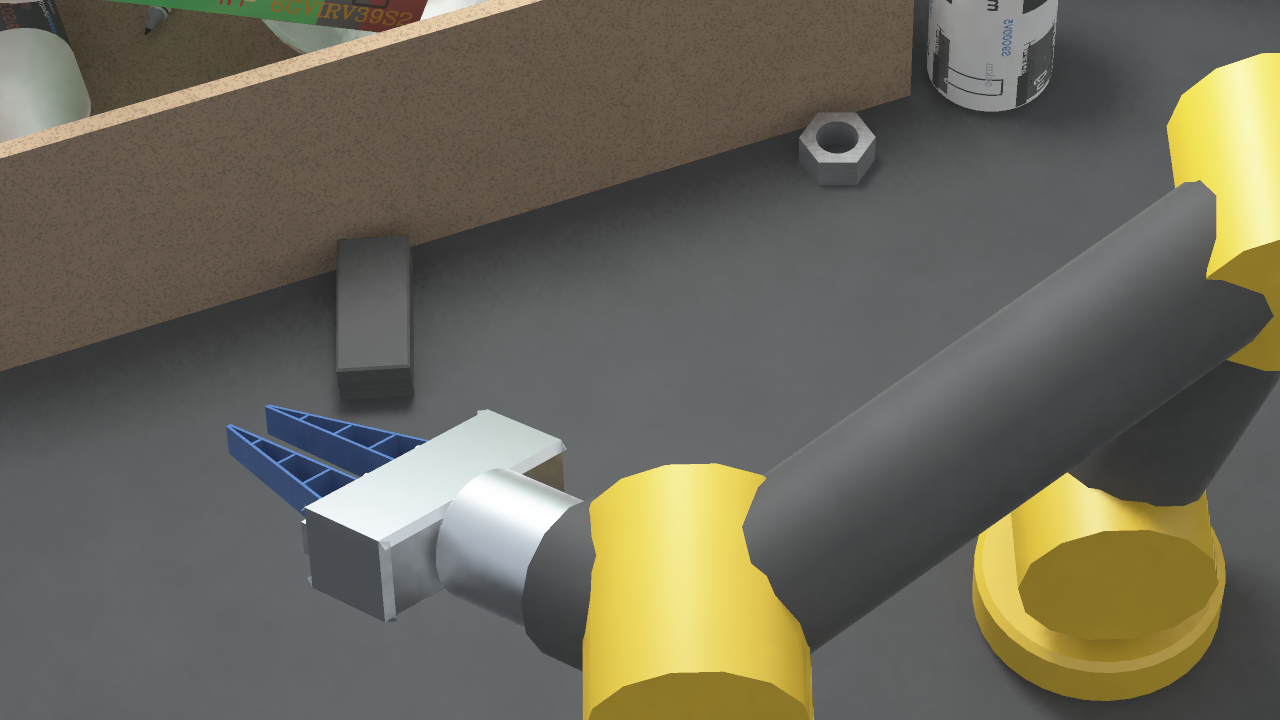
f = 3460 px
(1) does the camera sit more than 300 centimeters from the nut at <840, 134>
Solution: No.
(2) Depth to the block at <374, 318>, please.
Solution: 193 centimeters.
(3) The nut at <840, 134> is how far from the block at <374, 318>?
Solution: 30 centimeters.
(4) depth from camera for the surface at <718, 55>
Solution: 197 centimeters.
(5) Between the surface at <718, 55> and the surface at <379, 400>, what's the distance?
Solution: 28 centimeters.
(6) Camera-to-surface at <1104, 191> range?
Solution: 201 centimeters.
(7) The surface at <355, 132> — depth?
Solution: 191 centimeters.
